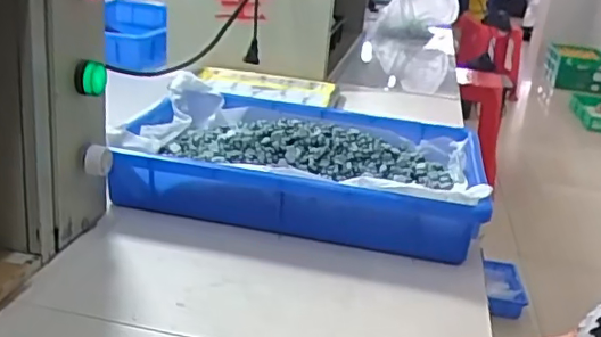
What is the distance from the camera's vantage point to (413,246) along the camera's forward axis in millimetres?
575

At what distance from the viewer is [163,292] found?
48.5cm

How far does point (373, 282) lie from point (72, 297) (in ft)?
0.789

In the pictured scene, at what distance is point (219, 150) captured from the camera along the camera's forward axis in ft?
2.185

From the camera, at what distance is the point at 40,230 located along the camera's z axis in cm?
50.0

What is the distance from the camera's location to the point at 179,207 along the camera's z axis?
607mm

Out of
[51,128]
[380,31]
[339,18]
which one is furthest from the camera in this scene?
[380,31]

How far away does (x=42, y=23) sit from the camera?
1.486 ft

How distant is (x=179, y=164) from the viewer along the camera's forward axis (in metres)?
0.576

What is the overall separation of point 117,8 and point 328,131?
0.909 m

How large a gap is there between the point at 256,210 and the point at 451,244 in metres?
0.179

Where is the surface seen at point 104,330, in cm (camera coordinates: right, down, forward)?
(-13.6, 11.2, 44.1)

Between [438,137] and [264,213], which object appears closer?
[264,213]

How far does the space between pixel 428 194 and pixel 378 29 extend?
3.919 ft

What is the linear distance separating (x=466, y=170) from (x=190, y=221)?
30.1cm

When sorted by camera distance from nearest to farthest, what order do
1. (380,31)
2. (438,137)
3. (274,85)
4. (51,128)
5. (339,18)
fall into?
(51,128), (438,137), (274,85), (339,18), (380,31)

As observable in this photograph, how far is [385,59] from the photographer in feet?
5.770

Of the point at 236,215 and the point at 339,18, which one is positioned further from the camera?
the point at 339,18

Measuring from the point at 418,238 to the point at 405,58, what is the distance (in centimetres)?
129.0

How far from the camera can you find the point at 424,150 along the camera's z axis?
2.491ft

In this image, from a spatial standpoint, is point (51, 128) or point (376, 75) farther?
point (376, 75)

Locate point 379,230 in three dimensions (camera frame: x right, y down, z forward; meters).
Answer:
(0.071, 0.056, 0.573)

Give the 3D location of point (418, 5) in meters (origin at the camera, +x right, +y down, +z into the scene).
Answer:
(0.320, -0.444, 1.731)
